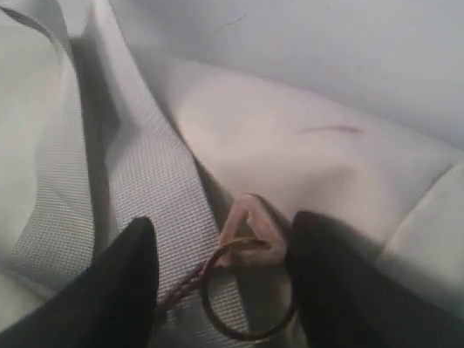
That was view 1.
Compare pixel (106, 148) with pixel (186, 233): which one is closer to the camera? Pixel (186, 233).
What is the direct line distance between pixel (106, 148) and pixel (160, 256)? 46 millimeters.
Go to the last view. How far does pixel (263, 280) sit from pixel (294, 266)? 12 millimeters.
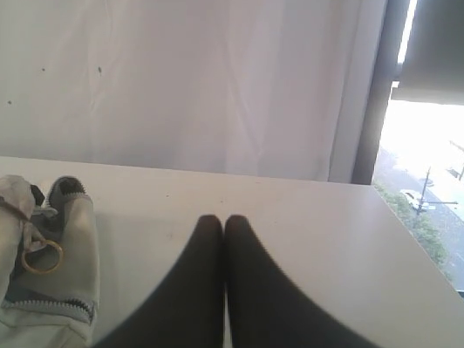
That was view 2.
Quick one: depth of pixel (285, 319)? 72 millimeters.
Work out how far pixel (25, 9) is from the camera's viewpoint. 691 millimeters.
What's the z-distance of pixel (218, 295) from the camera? 88 millimeters.
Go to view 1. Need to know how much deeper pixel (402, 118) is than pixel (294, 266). 34 millimeters.
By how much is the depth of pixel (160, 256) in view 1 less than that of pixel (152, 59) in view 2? 605 millimeters.
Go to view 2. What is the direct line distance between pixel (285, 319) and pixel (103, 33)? 728 millimeters.
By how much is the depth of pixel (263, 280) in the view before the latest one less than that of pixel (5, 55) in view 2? 594 millimeters.
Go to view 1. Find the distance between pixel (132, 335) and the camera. 93 millimeters.
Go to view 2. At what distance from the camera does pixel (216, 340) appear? 70 millimeters.
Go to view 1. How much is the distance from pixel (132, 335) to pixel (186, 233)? 38 millimeters.
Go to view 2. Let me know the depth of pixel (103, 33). 711 millimeters.
